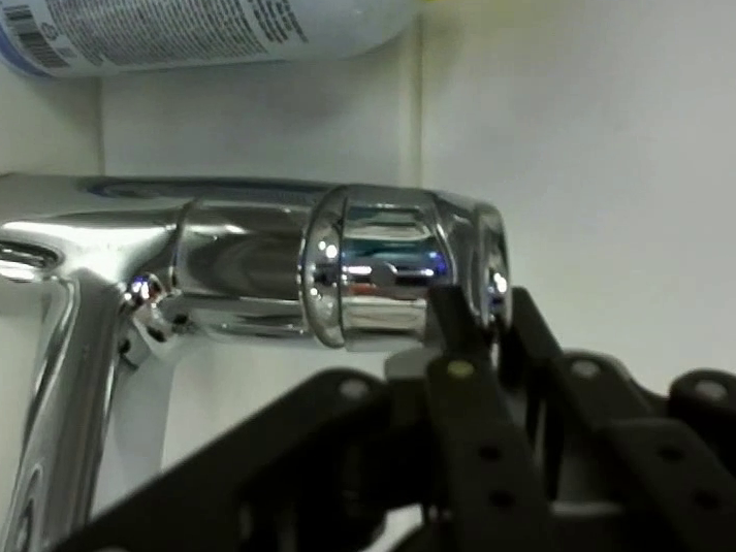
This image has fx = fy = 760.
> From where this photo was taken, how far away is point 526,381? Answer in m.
0.141 metres
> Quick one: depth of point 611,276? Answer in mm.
293 millimetres
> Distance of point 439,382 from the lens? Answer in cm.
12.4 centimetres
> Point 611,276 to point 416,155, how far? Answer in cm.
9.0 centimetres
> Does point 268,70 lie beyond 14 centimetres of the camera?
Yes
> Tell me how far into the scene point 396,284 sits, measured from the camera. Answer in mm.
228 millimetres
